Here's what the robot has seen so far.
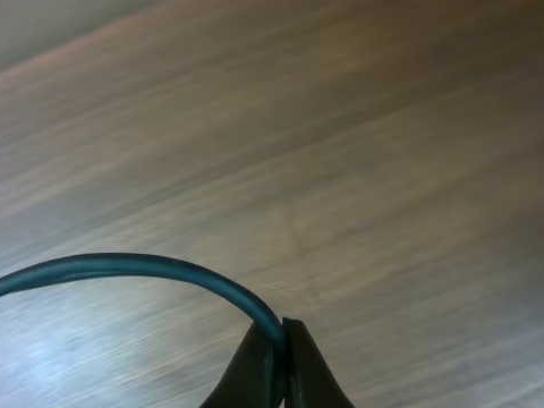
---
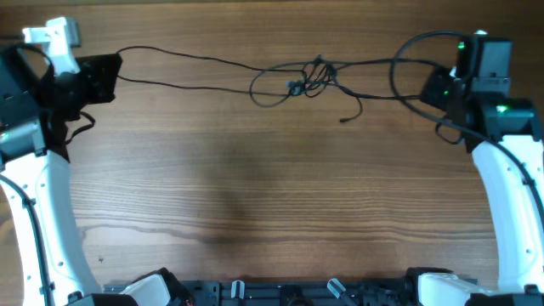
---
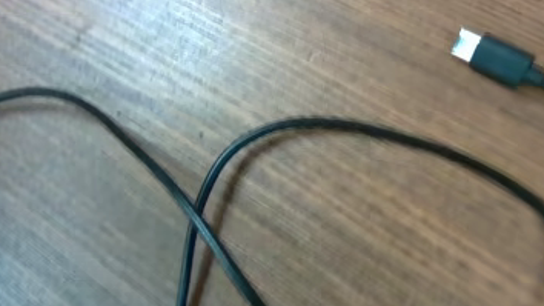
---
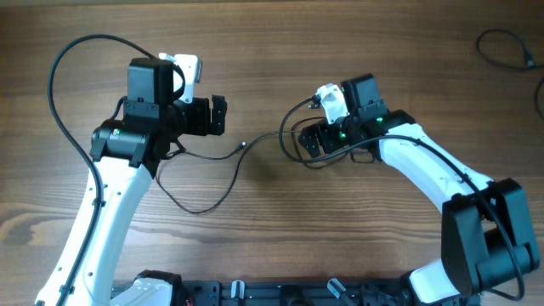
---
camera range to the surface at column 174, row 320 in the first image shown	332 millimeters
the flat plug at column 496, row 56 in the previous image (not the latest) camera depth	148 millimeters
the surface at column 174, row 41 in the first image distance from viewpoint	411 millimeters
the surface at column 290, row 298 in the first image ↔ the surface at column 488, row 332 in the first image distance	166 millimeters
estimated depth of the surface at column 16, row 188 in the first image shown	388 millimeters
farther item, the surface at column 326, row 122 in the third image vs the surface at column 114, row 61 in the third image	the surface at column 114, row 61 in the third image
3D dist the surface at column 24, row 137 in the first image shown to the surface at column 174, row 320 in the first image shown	264 millimeters
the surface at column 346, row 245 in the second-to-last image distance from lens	157 millimeters
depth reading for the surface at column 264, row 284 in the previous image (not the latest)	162 millimeters
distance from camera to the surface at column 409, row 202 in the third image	155 millimeters
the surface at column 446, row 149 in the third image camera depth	154 millimeters
